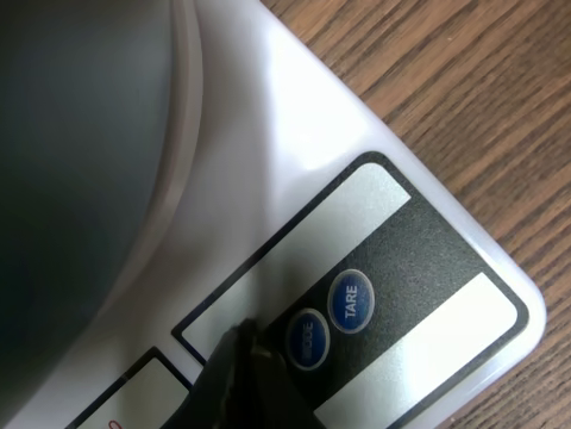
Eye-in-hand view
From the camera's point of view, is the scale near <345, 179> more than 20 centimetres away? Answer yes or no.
no
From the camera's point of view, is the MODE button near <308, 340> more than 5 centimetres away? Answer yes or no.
yes
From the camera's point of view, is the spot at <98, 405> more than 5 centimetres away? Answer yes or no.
yes
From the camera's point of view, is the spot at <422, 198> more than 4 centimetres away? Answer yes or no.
yes
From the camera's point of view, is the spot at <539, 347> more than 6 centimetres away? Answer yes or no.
yes
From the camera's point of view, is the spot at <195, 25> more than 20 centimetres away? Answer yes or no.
no
